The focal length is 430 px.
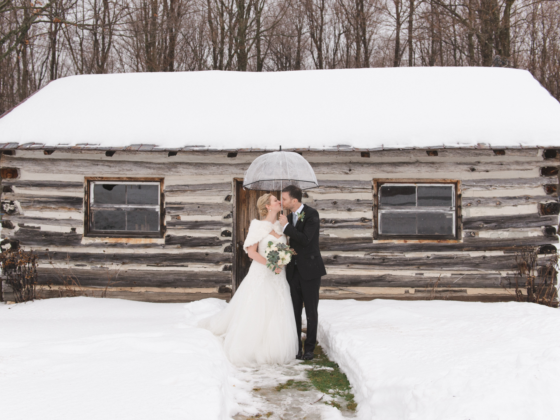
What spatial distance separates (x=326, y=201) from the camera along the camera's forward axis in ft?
23.7

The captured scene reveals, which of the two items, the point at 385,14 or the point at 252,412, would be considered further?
the point at 385,14

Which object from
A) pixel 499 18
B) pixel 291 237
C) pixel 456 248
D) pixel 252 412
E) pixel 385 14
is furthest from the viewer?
pixel 385 14

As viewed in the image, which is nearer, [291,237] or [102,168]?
[291,237]

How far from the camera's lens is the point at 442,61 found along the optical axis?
2028cm

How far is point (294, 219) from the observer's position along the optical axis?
4756 mm

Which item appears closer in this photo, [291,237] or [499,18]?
[291,237]

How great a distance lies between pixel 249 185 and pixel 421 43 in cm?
1891

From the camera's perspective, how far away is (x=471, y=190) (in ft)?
23.5

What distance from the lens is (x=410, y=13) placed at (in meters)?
18.4

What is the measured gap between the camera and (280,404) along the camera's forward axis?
373 cm

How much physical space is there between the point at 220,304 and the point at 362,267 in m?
2.44

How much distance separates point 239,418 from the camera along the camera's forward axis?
346cm

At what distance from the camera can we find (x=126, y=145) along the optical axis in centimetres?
680

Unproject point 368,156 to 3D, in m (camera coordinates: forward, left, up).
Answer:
(7.08, -1.46, 0.88)

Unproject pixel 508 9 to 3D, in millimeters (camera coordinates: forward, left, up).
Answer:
(14211, -7537, 6628)

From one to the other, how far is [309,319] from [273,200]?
4.57 feet

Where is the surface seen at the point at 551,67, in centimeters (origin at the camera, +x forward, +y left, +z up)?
(1725, -1085, 569)

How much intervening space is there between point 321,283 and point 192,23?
16356 mm

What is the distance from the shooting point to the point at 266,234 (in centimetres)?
478

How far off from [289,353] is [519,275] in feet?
15.0

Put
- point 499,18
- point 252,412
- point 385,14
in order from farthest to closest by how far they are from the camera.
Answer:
point 385,14 > point 499,18 > point 252,412

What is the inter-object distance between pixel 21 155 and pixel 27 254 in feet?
5.65
